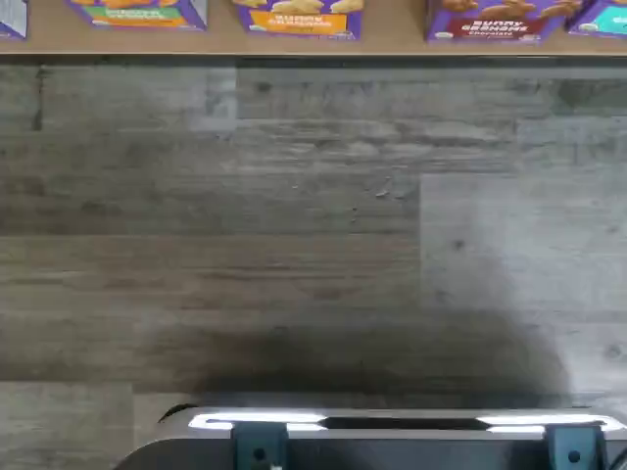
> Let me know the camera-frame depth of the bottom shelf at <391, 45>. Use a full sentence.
The photo places the bottom shelf at <391, 45> at a depth of 28.5 in.
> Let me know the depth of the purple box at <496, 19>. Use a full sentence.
The photo places the purple box at <496, 19> at a depth of 25.1 in.
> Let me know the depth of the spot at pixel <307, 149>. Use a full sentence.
The photo places the spot at pixel <307, 149> at a depth of 31.3 in.
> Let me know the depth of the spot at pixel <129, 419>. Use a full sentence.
The photo places the spot at pixel <129, 419> at a depth of 31.5 in.
